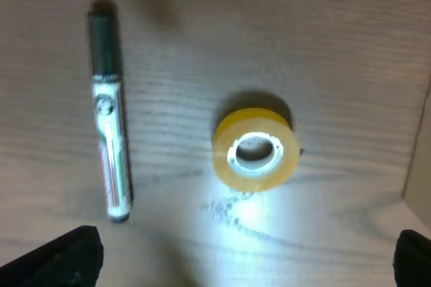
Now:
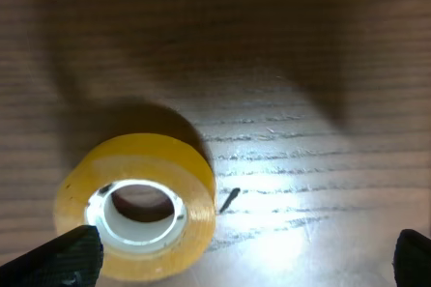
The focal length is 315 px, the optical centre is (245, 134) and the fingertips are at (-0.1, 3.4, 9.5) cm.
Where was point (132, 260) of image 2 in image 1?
[244, 179]
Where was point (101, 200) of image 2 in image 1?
[239, 143]
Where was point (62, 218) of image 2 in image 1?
[216, 149]
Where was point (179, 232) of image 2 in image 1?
[275, 165]
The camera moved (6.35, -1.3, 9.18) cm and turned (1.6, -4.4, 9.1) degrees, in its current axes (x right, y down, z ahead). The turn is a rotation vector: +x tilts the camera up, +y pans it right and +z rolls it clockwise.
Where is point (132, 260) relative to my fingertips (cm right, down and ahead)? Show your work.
In image 1: (244, 179)
Lens distortion: small
Corrected for the turn = (244, 179) rotated by (-1.6, 4.4, -9.1) degrees = (276, 186)
Parallax in x = 276 − 132 = 144 px
Pixels from centre = 276 − 245 = 31 px
Depth = (focal length × move right − pixels from centre × move ahead) ÷ parallax = (315 × 6.35 − 31 × 9.18) ÷ 144 = (2000.25 − 284.58) ÷ 144 = 1715.67 ÷ 144 = 11.9 cm
Right of the camera = (x − centre x) × depth ÷ focal length = (132 − 245) × 11.9 ÷ 315 = -4.3 cm
Down from the camera = (y − centre y) × depth ÷ focal length = (260 − 134) × 11.9 ÷ 315 = 4.8 cm
From the fingertips = (right, down, depth) − fingertips = (-4.3, 4.8, 11.9) − (-0.1, 3.4, 9.5) = (-4.2, 1.4, 2.4) cm
Between the fingers? no
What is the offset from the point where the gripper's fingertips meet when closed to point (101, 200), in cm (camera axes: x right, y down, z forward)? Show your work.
In image 1: (239, 143)
Lens distortion: small
Corrected for the turn = (239, 143) rotated by (-1.6, 4.4, -9.1) degrees = (265, 151)
Parallax in x = 265 − 101 = 164 px
Pixels from centre = 265 − 245 = 20 px
Depth = (focal length × move right − pixels from centre × move ahead) ÷ parallax = (315 × 6.35 − 20 × 9.18) ÷ 164 = (2000.25 − 183.6) ÷ 164 = 1816.65 ÷ 164 = 11.1 cm
Right of the camera = (x − centre x) × depth ÷ focal length = (101 − 245) × 11.1 ÷ 315 = -5.1 cm
Down from the camera = (y − centre y) × depth ÷ focal length = (200 − 134) × 11.1 ÷ 315 = 2.3 cm
From the fingertips = (right, down, depth) − fingertips = (-5.1, 2.3, 11.1) − (-0.1, 3.4, 9.5) = (-5.0, -1.1, 1.6) cm
Between the fingers? no
